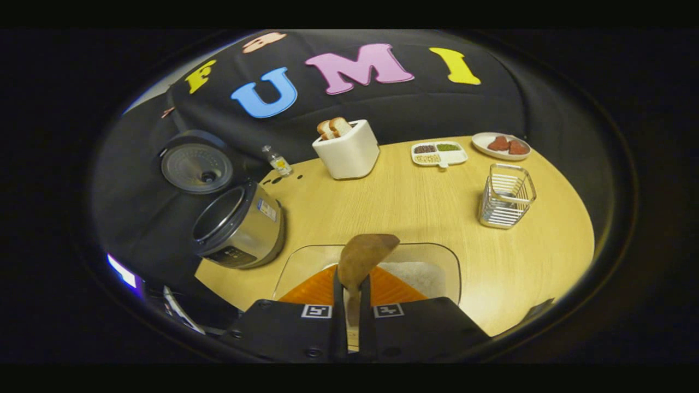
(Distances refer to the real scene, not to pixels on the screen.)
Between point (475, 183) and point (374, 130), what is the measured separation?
0.49 m

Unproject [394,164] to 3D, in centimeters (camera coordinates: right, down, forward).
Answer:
(13.4, -15.6, 47.0)

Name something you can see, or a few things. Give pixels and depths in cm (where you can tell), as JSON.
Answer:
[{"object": "wire chopstick holder", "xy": [507, 195]}, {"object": "round wooden table", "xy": [415, 207], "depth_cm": 32.9}, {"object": "small bottle", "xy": [277, 161], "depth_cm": 62.3}, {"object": "plate", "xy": [484, 143]}, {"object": "wooden spoon", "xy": [363, 254]}, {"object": "cooker", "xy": [240, 226]}]

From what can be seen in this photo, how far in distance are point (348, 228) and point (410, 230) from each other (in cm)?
13.0

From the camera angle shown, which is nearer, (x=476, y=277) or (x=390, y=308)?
(x=390, y=308)

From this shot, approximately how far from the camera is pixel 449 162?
1.235ft

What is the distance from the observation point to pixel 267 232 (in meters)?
0.31

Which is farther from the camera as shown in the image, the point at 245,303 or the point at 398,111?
the point at 398,111

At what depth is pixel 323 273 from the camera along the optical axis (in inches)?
4.94

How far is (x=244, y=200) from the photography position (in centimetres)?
28.8

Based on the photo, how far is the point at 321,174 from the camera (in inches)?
22.73

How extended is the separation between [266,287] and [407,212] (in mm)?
373

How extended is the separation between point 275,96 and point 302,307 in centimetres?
84.3

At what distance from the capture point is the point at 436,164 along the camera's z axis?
39.3 cm

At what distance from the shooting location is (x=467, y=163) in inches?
14.21

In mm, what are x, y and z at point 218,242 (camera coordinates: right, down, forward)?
(-254, 71, 229)

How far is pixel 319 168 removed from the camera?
626 millimetres

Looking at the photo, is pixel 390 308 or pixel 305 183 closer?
pixel 390 308
